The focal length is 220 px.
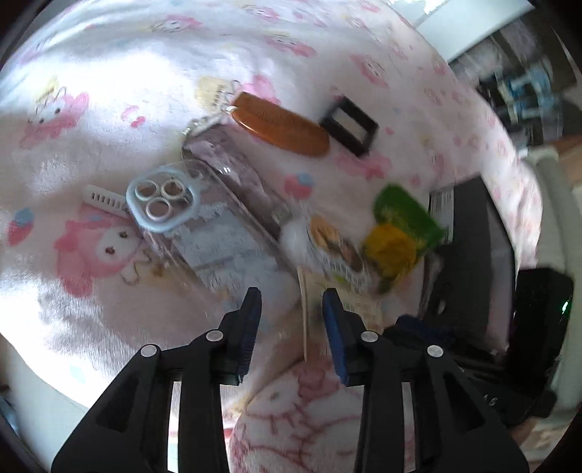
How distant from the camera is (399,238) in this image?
0.219 m

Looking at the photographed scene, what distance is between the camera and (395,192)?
246 millimetres

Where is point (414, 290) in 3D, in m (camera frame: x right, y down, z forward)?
(0.163, 0.067, 0.253)

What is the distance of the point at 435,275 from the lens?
0.261m

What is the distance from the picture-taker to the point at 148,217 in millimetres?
122

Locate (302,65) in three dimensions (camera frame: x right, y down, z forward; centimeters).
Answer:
(1.7, -23.0, 23.3)

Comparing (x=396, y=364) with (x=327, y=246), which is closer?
(x=396, y=364)

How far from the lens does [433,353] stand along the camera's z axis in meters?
0.061

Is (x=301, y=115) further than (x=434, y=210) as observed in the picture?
No

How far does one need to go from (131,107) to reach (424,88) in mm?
756

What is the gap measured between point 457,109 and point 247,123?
79.5 centimetres

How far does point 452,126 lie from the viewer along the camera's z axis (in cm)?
50.0

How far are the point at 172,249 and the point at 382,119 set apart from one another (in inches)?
13.24

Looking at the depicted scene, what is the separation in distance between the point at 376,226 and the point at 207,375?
0.237 metres

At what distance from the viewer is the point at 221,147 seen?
0.173 m

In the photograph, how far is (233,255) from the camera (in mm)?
142

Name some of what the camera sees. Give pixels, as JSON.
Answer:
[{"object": "chain", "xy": [195, 126]}, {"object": "clear phone case", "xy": [164, 204]}]

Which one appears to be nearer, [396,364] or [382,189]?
[396,364]
